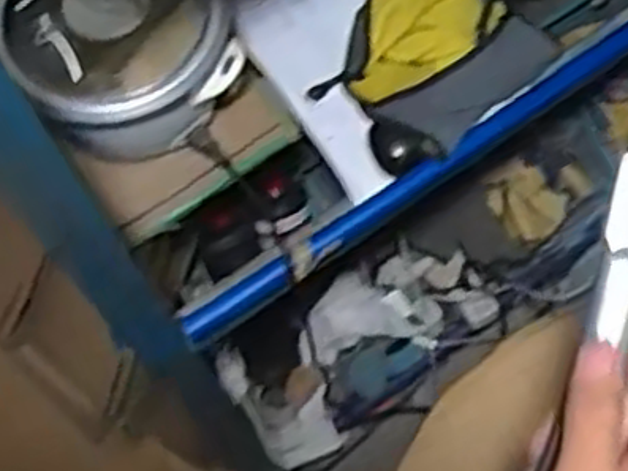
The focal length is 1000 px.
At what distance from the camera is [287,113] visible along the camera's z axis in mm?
1072

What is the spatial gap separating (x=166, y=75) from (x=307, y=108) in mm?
221

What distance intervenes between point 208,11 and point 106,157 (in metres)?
0.190

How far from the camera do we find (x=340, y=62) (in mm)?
1056

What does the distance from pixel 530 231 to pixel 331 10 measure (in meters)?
0.717

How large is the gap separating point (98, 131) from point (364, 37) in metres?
0.302

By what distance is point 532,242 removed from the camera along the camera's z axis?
1.552 metres

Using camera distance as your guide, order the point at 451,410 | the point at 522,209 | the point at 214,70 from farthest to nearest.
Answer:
the point at 522,209, the point at 214,70, the point at 451,410

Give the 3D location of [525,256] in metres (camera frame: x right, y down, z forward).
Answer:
(0.323, 0.032, 1.516)

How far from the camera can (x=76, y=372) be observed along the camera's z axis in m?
1.791

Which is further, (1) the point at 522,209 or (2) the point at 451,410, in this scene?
(1) the point at 522,209

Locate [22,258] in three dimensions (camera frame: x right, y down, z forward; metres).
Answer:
(-0.512, 0.035, 1.840)

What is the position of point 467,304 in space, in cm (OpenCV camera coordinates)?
(22.9, 10.1, 149.3)

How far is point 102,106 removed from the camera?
2.866 ft

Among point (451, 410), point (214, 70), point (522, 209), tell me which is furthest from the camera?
point (522, 209)

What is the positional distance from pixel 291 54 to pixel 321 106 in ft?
0.219

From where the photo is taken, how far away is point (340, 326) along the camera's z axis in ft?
4.830

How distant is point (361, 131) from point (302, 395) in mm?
572

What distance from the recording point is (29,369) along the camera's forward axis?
1.810 meters

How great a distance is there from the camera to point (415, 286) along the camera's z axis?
155.5cm

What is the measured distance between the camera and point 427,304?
1.498 m
